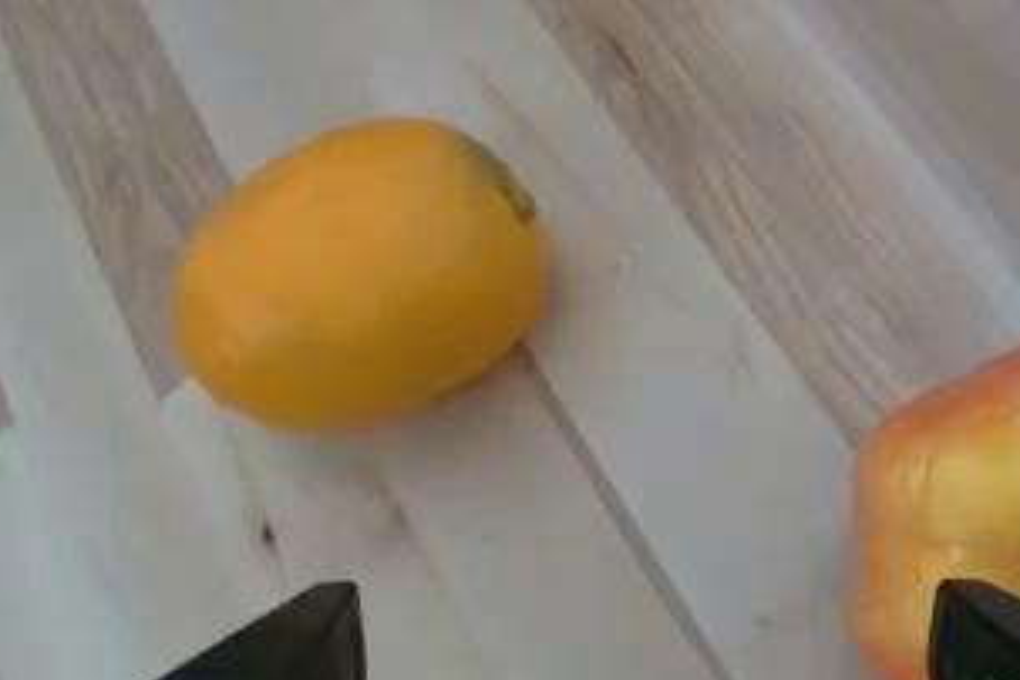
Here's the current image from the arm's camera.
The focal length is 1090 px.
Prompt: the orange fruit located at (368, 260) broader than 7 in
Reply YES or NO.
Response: NO

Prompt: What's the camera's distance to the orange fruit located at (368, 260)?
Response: 8.0 in

